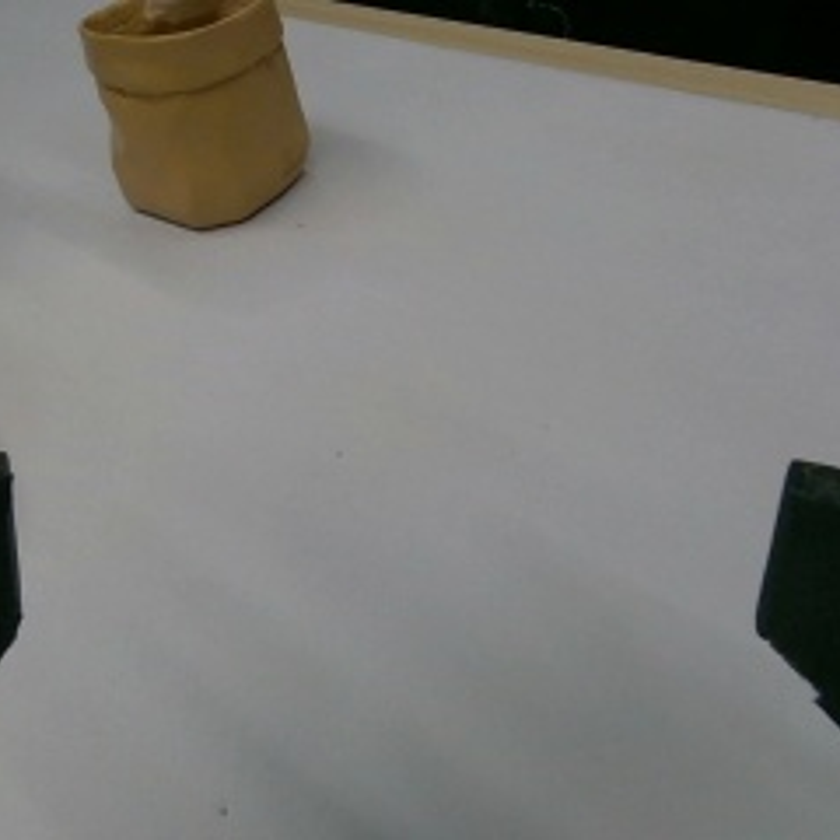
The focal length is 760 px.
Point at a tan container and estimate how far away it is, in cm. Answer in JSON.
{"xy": [194, 82], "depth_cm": 27.0}
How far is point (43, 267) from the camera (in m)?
0.307
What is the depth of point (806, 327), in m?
0.240
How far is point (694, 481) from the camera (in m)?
0.202
